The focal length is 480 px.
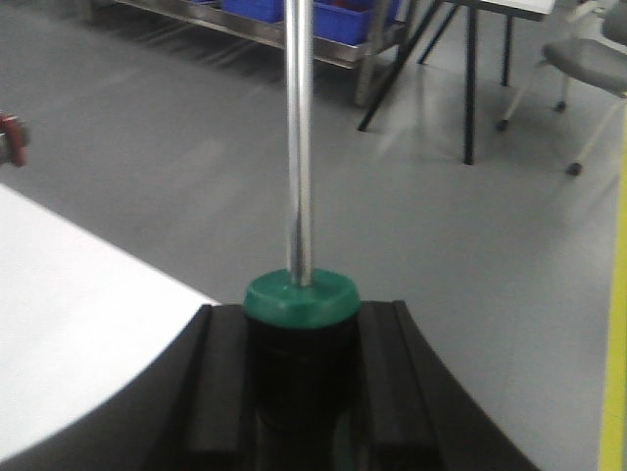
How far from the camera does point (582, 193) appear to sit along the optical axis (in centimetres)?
212.8

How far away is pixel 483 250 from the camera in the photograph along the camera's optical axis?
1.795 meters

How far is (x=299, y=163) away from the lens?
0.094 metres

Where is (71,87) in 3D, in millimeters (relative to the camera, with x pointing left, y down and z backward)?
(1163, -631, -2462)

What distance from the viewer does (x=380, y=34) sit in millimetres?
2338

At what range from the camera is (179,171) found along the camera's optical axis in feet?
6.614

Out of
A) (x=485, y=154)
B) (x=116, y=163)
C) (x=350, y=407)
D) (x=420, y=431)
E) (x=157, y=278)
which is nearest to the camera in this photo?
(x=420, y=431)

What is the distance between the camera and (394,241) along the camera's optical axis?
1.796 metres

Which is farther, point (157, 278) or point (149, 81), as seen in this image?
point (149, 81)

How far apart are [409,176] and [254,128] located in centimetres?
76.7

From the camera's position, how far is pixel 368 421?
7.2cm

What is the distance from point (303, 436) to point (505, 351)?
5.042ft

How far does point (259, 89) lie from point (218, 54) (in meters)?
0.508

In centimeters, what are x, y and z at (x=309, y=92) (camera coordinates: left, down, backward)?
(-0.1, -2.3, -9.3)

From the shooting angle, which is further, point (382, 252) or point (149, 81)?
point (149, 81)

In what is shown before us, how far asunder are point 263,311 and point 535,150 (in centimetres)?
257.4

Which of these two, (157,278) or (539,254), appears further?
(539,254)

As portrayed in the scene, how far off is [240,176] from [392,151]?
73.4 cm

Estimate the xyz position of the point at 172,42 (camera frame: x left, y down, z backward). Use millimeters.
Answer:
(797, -1052, -3012)

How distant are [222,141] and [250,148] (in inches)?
5.30

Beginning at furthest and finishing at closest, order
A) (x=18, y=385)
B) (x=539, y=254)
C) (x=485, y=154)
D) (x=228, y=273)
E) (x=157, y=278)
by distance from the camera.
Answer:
1. (x=485, y=154)
2. (x=539, y=254)
3. (x=228, y=273)
4. (x=157, y=278)
5. (x=18, y=385)

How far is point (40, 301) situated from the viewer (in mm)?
606

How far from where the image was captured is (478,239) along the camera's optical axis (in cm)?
184.3
